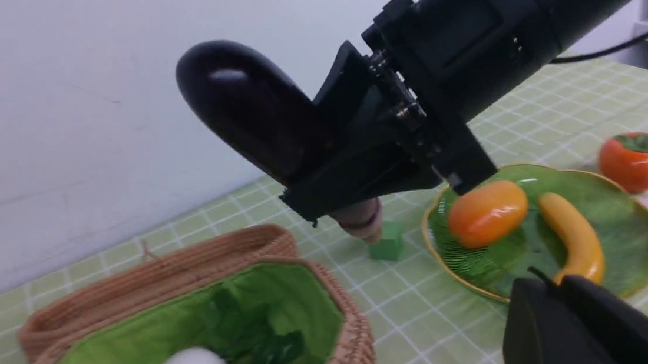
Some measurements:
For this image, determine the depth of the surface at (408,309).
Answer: Estimated at 554 millimeters.
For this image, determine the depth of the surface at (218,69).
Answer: Estimated at 246 millimeters.
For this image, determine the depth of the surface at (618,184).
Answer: Estimated at 599 millimeters.
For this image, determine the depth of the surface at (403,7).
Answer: Estimated at 248 millimeters.
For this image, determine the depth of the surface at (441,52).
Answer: Estimated at 239 millimeters.
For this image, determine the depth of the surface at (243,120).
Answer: Estimated at 250 millimeters.
